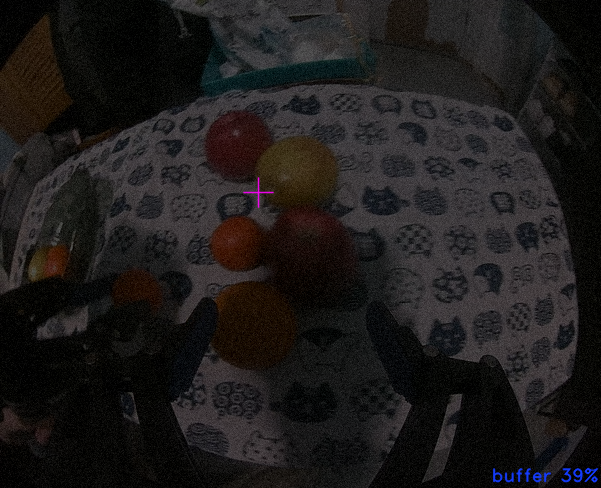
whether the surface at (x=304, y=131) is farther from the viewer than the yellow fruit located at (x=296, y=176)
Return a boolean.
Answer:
true
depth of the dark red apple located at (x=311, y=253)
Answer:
roughly 144 mm
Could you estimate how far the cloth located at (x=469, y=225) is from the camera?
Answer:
roughly 187 mm
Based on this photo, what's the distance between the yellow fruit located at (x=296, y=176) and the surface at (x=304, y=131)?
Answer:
roughly 115 mm
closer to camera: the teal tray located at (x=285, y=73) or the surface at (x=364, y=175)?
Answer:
the surface at (x=364, y=175)
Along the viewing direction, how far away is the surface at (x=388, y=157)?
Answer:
roughly 225 mm
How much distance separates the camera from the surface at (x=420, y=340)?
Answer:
roughly 156 mm
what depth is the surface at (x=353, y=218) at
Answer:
roughly 209 mm
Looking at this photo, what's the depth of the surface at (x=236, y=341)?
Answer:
roughly 132 mm
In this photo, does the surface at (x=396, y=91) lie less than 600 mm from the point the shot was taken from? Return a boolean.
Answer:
true
